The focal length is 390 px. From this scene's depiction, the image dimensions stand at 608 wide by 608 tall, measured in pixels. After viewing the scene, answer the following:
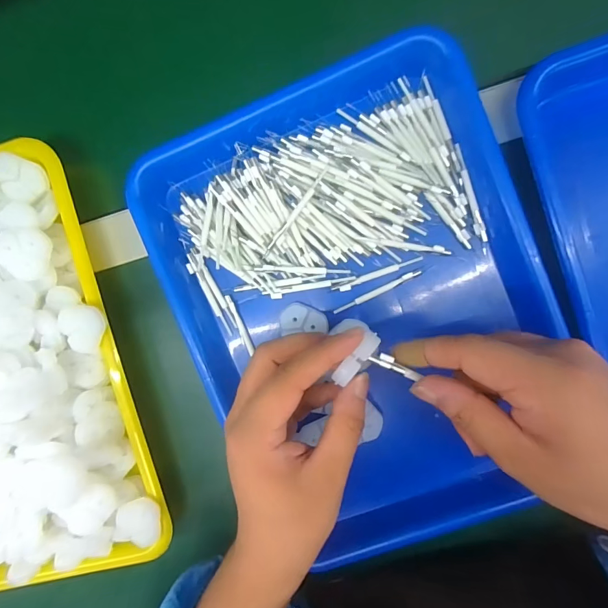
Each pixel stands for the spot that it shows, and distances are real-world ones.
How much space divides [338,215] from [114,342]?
0.195 metres

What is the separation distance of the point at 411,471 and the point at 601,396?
0.540 feet

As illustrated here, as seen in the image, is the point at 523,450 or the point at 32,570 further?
the point at 32,570

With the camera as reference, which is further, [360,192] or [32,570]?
[32,570]

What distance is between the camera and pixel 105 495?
297 mm

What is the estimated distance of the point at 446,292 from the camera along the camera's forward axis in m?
0.294

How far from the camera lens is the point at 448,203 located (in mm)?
282

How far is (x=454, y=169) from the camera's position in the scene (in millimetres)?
277

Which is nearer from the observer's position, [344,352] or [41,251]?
[344,352]

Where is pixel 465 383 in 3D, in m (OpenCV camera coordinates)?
(0.088, 0.043, 0.214)

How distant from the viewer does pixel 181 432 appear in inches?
13.17

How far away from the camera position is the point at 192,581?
0.279 m

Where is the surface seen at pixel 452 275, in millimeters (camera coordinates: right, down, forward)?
(110, -21, 291)

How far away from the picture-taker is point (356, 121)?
0.282 m

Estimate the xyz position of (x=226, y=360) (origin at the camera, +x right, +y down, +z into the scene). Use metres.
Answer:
(-0.060, 0.044, 0.306)

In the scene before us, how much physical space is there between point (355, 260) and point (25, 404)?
0.862ft

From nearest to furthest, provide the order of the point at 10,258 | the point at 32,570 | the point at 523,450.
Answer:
the point at 523,450 → the point at 10,258 → the point at 32,570

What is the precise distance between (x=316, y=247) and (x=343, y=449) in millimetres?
143

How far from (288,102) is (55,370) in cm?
25.8

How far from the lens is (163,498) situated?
306 mm

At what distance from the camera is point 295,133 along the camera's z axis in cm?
28.5

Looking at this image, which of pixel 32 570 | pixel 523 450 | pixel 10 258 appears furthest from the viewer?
pixel 32 570

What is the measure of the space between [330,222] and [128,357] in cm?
18.9
